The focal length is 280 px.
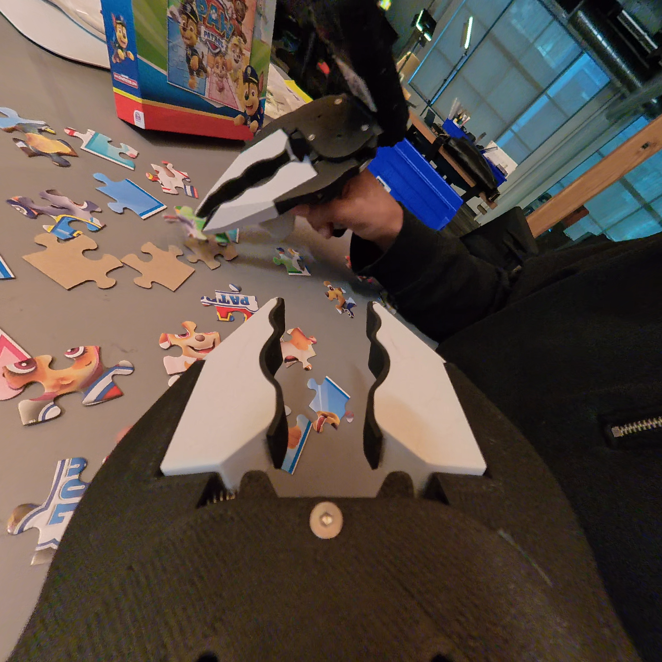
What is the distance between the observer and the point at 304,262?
0.34 metres

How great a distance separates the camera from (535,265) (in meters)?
0.36

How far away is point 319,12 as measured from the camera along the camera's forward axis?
16.2 cm

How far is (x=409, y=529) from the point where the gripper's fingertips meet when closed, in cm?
11.6

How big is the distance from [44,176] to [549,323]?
1.484 ft

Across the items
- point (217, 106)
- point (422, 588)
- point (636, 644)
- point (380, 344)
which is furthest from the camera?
point (217, 106)

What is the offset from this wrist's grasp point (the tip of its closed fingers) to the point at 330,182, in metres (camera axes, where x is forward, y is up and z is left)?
(0.058, 0.098, 0.001)

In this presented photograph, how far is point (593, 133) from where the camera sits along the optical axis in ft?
14.78

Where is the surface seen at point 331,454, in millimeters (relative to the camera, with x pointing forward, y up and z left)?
(219, -98, 0)

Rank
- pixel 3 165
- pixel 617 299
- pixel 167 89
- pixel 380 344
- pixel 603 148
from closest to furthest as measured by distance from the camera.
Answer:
pixel 380 344
pixel 3 165
pixel 617 299
pixel 167 89
pixel 603 148

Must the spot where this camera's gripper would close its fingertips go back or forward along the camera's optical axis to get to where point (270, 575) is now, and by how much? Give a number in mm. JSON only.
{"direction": "back", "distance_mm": 109}

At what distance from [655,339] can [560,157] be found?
668.8 centimetres

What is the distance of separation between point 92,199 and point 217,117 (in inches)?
7.85

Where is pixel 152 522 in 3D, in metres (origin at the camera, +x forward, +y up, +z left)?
(0.053, -0.037, 0.034)

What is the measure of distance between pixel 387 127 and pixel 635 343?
264mm

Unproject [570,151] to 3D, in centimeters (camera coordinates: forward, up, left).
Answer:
(473.4, 305.3, -407.6)

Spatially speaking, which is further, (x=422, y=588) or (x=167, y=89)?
(x=167, y=89)

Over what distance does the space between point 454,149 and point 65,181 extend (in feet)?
5.79

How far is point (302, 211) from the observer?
0.25 metres

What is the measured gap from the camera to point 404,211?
0.986 ft

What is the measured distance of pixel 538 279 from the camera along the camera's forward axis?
0.34m

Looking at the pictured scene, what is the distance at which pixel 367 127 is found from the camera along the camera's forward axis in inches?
8.51

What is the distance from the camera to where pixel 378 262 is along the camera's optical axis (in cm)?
32.0

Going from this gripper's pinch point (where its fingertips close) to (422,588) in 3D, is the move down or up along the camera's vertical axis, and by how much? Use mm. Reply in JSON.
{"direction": "down", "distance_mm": 54}

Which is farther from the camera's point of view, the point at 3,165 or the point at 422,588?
the point at 3,165

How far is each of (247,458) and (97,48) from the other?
500 mm
